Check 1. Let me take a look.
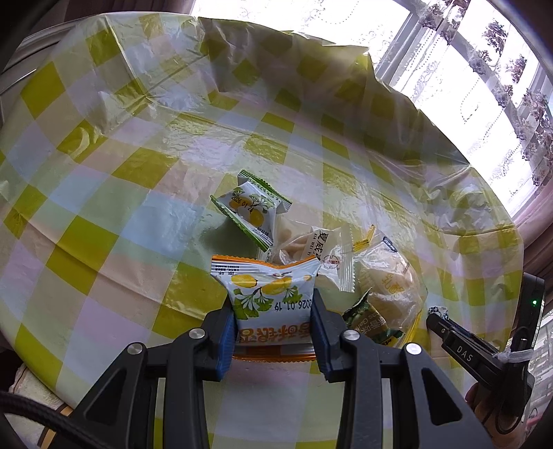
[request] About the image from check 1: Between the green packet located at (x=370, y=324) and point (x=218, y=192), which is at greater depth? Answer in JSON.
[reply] {"result": "point (x=218, y=192)"}
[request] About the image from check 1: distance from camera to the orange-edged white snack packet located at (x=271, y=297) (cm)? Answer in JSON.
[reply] {"result_cm": 9.6}
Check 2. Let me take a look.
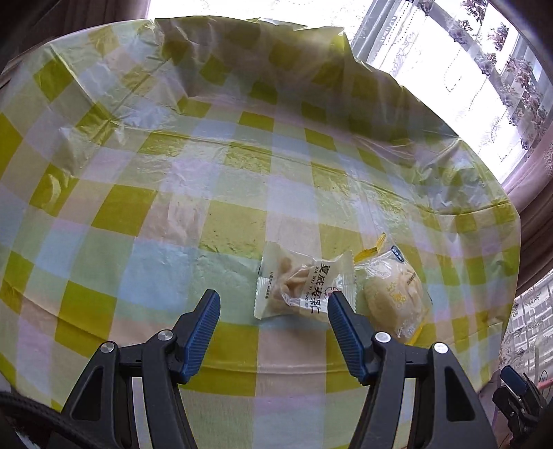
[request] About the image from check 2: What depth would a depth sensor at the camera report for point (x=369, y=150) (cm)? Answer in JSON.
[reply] {"result_cm": 39.8}
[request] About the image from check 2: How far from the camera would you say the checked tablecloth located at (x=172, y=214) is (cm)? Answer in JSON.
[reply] {"result_cm": 18.0}
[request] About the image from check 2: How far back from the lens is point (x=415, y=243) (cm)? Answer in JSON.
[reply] {"result_cm": 27.2}
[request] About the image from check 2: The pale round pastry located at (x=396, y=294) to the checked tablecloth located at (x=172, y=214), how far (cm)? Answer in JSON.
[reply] {"result_cm": 21.2}
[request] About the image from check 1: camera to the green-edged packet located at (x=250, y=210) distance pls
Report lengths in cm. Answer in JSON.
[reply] {"result_cm": 16.6}
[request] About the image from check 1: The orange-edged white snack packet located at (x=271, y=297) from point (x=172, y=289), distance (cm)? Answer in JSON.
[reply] {"result_cm": 7.9}
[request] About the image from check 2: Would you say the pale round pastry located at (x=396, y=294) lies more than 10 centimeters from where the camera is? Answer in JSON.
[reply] {"result": true}
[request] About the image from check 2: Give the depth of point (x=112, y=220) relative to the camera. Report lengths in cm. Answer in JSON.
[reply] {"result_cm": 15.6}
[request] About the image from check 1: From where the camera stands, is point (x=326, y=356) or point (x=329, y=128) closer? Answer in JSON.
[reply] {"result": "point (x=326, y=356)"}
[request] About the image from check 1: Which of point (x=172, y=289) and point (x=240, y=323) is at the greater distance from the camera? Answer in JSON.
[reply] {"result": "point (x=172, y=289)"}
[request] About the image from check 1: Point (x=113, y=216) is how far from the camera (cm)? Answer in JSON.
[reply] {"result_cm": 14.4}
